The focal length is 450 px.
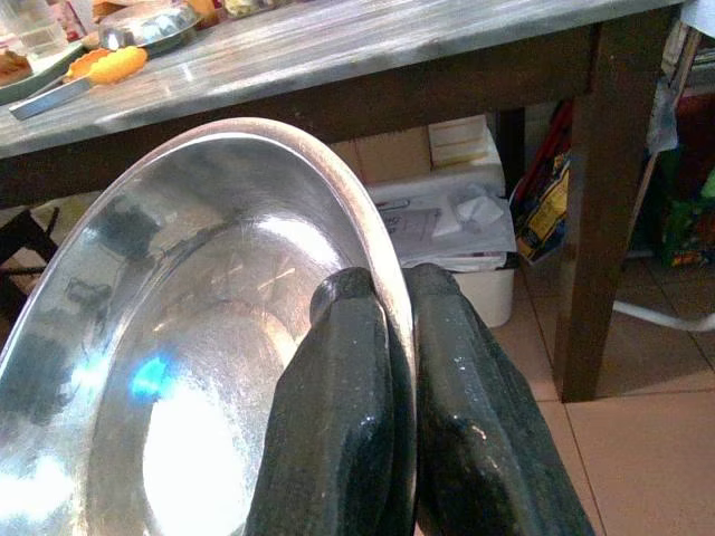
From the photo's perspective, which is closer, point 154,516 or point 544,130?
point 154,516

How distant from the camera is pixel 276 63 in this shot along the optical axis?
0.45 meters

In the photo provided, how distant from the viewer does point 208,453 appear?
0.456 feet

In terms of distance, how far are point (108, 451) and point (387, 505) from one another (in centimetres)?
13.6

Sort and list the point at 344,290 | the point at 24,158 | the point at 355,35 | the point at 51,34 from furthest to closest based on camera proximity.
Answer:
the point at 51,34
the point at 24,158
the point at 355,35
the point at 344,290

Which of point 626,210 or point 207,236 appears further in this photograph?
point 626,210

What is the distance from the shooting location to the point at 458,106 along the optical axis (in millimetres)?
465

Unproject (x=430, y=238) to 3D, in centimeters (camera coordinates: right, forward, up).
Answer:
(14.0, 87.5, 4.9)

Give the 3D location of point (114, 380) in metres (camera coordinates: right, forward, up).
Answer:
(-0.092, 0.170, -0.044)

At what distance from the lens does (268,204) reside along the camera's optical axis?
142 mm

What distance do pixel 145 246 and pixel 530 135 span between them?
1116mm

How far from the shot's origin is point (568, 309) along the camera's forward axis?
0.69 metres

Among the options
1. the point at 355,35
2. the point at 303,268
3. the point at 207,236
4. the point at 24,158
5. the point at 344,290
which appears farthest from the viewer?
the point at 24,158

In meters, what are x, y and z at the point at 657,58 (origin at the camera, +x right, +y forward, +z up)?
(0.278, 0.416, 0.191)

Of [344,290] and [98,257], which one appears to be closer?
[344,290]

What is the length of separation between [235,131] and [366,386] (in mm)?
95

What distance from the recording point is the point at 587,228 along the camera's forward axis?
22.21 inches

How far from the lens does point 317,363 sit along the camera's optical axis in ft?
0.22

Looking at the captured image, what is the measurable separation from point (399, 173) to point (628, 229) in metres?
0.54

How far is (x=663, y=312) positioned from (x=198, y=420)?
40.12 inches

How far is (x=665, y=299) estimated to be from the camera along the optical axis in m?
0.92

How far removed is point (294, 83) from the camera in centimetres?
42.9

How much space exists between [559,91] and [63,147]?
564mm
